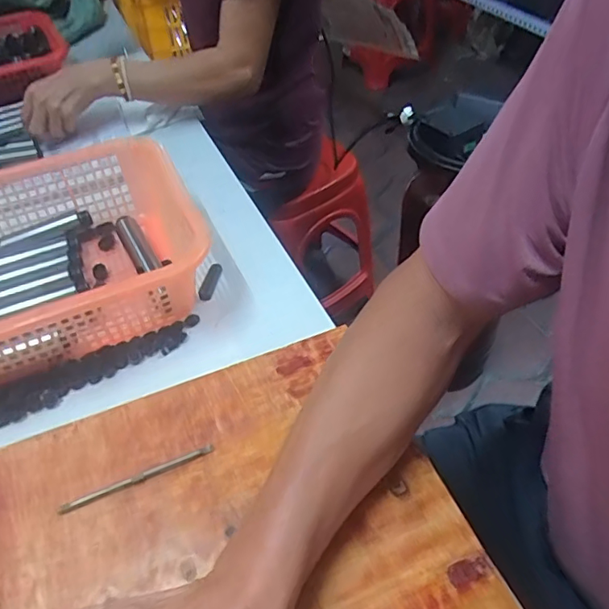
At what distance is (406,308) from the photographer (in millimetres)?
354

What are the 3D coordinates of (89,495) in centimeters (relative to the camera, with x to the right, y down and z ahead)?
(-16.0, 14.1, 39.0)

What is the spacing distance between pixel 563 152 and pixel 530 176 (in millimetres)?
22

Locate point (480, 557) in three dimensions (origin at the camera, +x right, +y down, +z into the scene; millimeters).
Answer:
(116, 167, 348)

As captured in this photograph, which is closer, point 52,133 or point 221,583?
point 221,583

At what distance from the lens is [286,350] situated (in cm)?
47.2

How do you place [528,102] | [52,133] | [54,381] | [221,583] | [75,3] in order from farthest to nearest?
1. [75,3]
2. [52,133]
3. [54,381]
4. [221,583]
5. [528,102]

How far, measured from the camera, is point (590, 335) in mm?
262

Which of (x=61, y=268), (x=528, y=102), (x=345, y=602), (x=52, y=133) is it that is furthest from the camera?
(x=52, y=133)

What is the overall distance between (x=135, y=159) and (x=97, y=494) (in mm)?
373

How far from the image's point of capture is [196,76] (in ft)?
2.436

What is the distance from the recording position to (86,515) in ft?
1.252

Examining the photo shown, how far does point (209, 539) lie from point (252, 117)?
70.0cm

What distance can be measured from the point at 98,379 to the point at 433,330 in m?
0.307

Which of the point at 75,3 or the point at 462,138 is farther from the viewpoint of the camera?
the point at 75,3

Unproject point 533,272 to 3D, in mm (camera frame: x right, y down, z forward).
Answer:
(129, -18, 296)

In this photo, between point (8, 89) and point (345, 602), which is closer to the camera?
point (345, 602)

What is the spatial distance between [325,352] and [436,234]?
0.171 m

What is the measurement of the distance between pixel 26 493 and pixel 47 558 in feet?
0.170

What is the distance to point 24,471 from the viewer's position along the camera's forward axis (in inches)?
15.68

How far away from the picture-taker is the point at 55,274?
54.8cm

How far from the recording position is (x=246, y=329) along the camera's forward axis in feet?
1.754

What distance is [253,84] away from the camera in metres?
0.799
